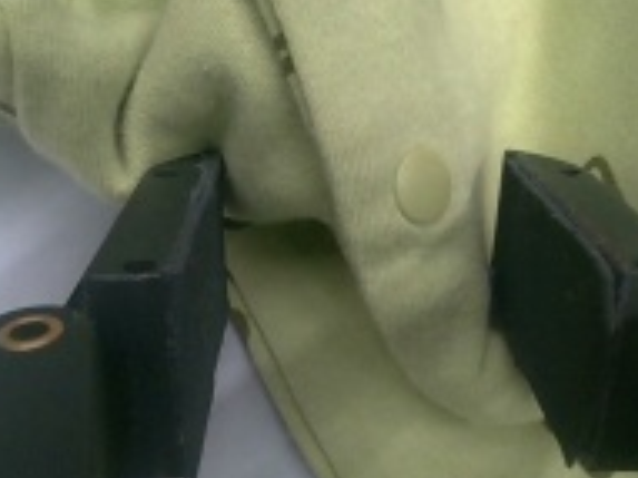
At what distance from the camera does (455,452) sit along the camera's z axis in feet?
0.347

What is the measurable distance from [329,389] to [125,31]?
5.9 cm

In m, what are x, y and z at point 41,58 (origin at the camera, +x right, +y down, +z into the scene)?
(-0.032, -0.021, 0.085)

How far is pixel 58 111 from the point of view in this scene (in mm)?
88

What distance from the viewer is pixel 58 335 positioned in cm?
7.1

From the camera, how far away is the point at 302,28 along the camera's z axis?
84 millimetres

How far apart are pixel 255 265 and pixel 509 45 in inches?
2.24

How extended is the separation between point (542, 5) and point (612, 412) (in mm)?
73

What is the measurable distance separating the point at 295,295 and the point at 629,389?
4.7 centimetres

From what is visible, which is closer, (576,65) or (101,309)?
(101,309)

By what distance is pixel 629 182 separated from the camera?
0.380ft

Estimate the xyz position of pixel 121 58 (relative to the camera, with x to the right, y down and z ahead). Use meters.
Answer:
(-0.024, -0.022, 0.088)

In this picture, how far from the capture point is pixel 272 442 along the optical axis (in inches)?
4.23

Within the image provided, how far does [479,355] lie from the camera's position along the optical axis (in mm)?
103

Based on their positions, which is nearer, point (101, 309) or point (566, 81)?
point (101, 309)

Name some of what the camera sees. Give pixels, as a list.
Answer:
- snap button (422, 182)

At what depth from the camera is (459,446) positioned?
0.106 meters
